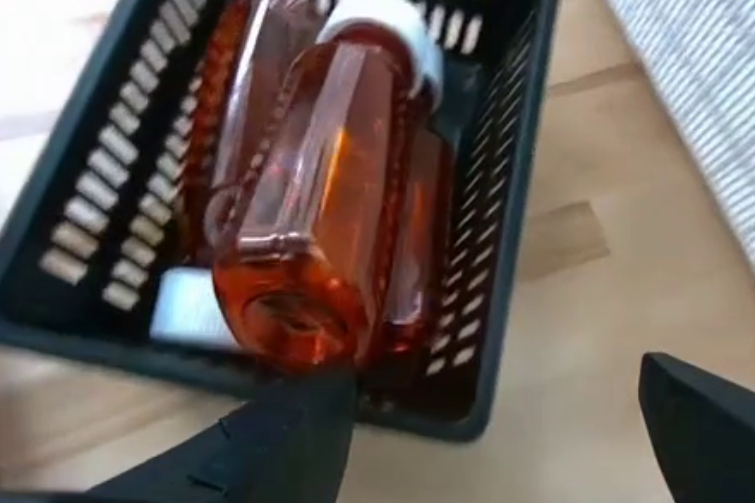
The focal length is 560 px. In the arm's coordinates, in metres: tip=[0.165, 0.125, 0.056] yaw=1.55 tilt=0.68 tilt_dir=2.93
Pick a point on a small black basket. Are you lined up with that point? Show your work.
Small black basket: at (83, 248)
Spot straight below the gripper: (452, 404)
Gap right in the picture ≈ -0.095 m
Gap up in the picture ≈ 0.031 m
Picture right, in the arm's axes = (cos(yaw), sin(yaw)) = (cos(1.55), sin(1.55)) = (0.021, 1.000)
Picture up, in the arm's axes = (-sin(yaw), cos(yaw)) = (-1.000, 0.021)
Move = gap right × picture right + gap up × picture up = -0.095 × (0.021, 1.000) + 0.031 × (-1.000, 0.021) = (-0.033, -0.094) m
New position = tip + move = (0.165, 0.125) + (-0.033, -0.094) = (0.132, 0.031) m
Length of the move = √((-0.033)² + (-0.094)²) = 0.100 m
Lined up (within 0.02 m)? 0.100 ≥ 0.02, so no
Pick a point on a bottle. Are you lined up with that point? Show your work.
Bottle: at (304, 253)
Spot straight below the gripper: (452, 404)
Gap right in the picture ≈ -0.040 m
Gap up in the picture ≈ 0.023 m
Picture right, in the arm's axes = (cos(yaw), sin(yaw)) = (cos(1.55), sin(1.55)) = (0.021, 1.000)
Picture up, in the arm's axes = (-sin(yaw), cos(yaw)) = (-1.000, 0.021)
Move = gap right × picture right + gap up × picture up = -0.040 × (0.021, 1.000) + 0.023 × (-1.000, 0.021) = (-0.024, -0.040) m
New position = tip + move = (0.165, 0.125) + (-0.024, -0.040) = (0.141, 0.085) m
Length of the move = √((-0.024)² + (-0.040)²) = 0.047 m
Lined up (within 0.02 m)? 0.047 ≥ 0.02, so no
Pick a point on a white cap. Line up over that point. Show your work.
White cap: at (373, 6)
Spot straight below the gripper: (452, 404)
Gap right in the picture ≈ -0.030 m
Gap up in the picture ≈ 0.100 m
Picture right, in the arm's axes = (cos(yaw), sin(yaw)) = (cos(1.55), sin(1.55)) = (0.021, 1.000)
Picture up, in the arm's axes = (-sin(yaw), cos(yaw)) = (-1.000, 0.021)
Move = gap right × picture right + gap up × picture up = -0.030 × (0.021, 1.000) + 0.100 × (-1.000, 0.021) = (-0.101, -0.028) m
New position = tip + move = (0.165, 0.125) + (-0.101, -0.028) = (0.064, 0.097) m
Length of the move = √((-0.101)² + (-0.028)²) = 0.105 m
Lined up already (within 0.02 m)? 0.105 ≥ 0.02, so no
